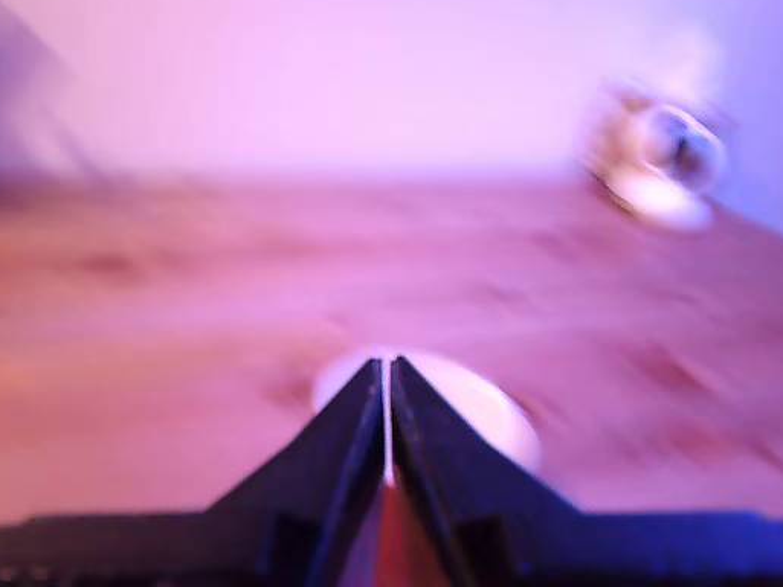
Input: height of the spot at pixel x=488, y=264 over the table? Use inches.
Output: 0.0 inches.
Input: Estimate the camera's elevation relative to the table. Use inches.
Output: 10.2 inches.
